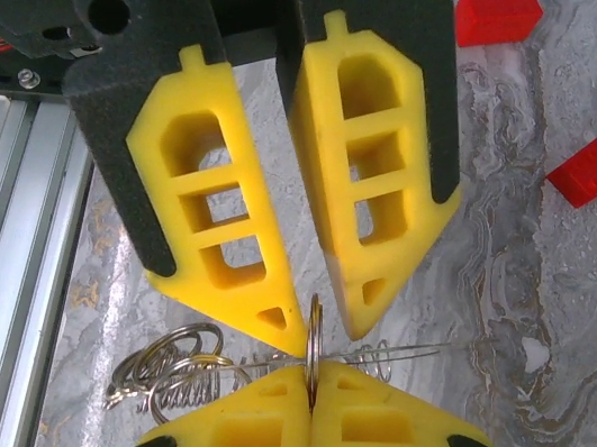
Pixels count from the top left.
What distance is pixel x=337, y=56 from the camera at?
~7.4 centimetres
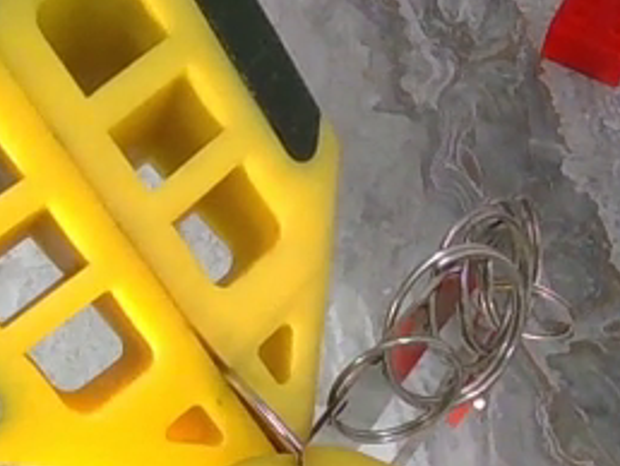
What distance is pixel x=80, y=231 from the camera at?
~9.1 centimetres
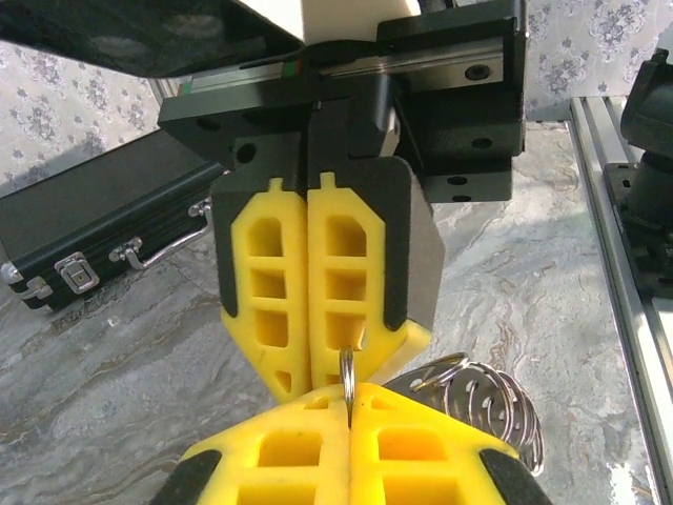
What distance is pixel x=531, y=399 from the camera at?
~27.7 centimetres
